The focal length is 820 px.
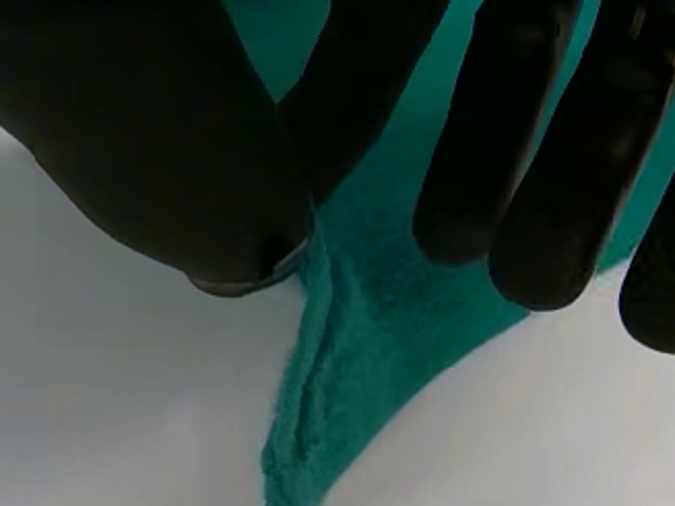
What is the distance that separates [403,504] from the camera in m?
0.233

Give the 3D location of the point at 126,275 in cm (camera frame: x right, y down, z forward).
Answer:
(-5.3, 0.6, 21.5)

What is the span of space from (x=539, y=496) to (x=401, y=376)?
6.2 centimetres

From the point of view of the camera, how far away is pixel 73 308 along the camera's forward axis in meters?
0.208

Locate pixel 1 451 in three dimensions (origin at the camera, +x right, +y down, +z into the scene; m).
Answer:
(-0.079, 0.047, 0.198)

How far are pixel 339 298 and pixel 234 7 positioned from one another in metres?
0.086

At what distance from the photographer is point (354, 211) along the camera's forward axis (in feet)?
0.787

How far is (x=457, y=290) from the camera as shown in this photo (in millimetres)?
248

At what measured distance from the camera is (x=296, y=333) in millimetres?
235

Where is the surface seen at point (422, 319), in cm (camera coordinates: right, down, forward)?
(2.6, 2.0, 24.3)

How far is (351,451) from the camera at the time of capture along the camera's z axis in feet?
0.768

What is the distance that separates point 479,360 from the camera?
0.818 ft

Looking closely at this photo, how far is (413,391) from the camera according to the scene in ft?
0.786

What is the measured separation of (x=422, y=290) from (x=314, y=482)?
65 mm

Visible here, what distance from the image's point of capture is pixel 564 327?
0.264 metres

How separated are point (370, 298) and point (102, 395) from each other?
0.256 ft

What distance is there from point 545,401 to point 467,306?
0.043 meters

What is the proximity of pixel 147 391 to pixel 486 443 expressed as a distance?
4.04 inches
